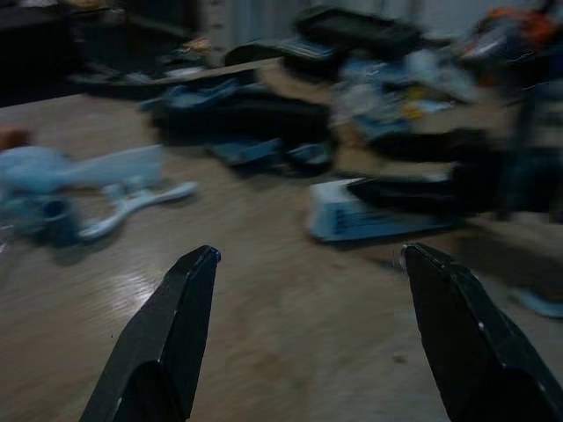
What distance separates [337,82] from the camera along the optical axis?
0.56m

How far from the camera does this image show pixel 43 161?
1.083 feet

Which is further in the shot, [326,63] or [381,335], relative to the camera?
[326,63]

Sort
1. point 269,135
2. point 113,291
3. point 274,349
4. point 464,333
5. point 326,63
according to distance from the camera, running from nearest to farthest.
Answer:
point 464,333, point 274,349, point 113,291, point 269,135, point 326,63

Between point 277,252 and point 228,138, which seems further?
point 228,138

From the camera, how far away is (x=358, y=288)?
26.6 centimetres

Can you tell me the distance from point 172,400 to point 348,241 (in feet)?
0.80

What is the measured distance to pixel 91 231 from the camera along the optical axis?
0.955ft

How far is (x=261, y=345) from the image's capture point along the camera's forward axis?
228 mm

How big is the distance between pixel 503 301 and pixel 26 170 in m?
0.41

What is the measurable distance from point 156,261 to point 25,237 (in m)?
0.11

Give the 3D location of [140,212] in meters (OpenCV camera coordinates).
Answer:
(-0.131, 0.001, 0.324)

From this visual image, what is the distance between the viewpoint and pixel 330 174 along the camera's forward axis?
37.8 cm

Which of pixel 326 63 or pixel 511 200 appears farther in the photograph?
pixel 326 63

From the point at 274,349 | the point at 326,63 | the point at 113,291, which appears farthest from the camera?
the point at 326,63

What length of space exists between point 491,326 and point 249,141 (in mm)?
354

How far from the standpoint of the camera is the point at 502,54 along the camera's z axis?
0.22 m

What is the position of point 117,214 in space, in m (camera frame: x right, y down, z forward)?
(-0.145, 0.003, 0.311)

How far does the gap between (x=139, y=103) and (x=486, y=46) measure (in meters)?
0.43

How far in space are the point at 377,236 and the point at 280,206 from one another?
92 millimetres

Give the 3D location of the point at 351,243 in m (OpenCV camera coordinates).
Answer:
(0.056, 0.027, 0.303)

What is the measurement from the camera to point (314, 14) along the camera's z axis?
587 millimetres

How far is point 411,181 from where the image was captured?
284 millimetres
